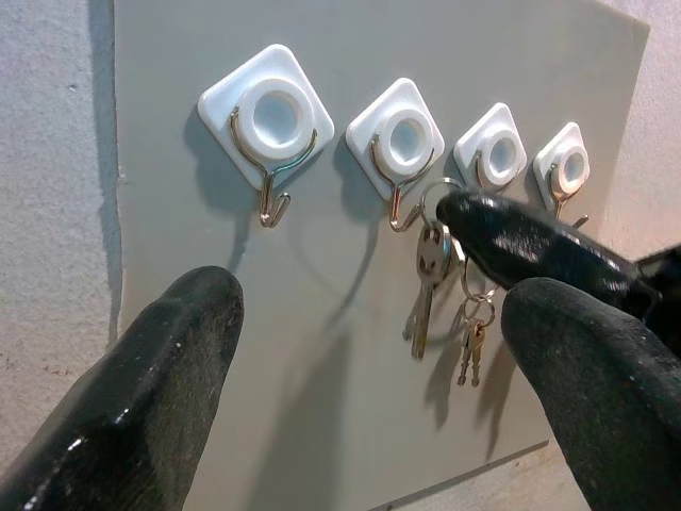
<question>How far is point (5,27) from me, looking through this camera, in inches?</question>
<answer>5.2in</answer>
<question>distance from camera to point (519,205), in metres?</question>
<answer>0.164m</answer>
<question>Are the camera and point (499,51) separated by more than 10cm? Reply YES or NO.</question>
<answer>YES</answer>
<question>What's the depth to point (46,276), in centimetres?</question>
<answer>15.2cm</answer>
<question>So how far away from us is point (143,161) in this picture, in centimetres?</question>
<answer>15.6cm</answer>
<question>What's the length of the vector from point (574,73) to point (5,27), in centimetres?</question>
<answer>27.1cm</answer>
